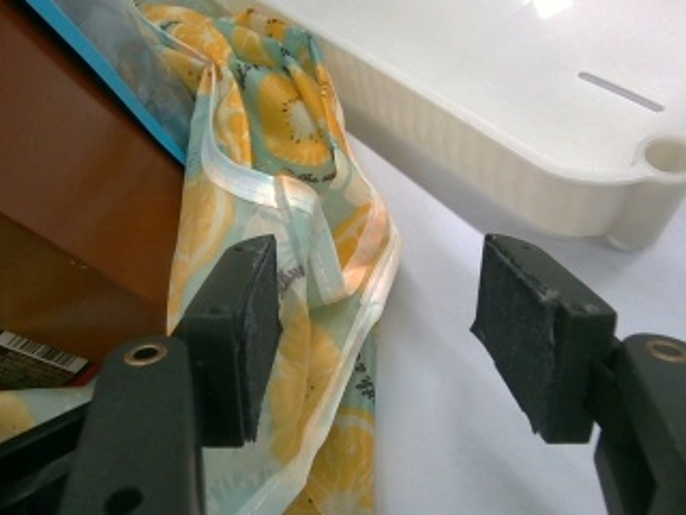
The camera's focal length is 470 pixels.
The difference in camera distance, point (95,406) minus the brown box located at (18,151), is -3.8 cm.
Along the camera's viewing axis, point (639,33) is 19.1 cm out.
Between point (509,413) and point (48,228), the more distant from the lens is point (509,413).
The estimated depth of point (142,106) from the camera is 13.9 cm.
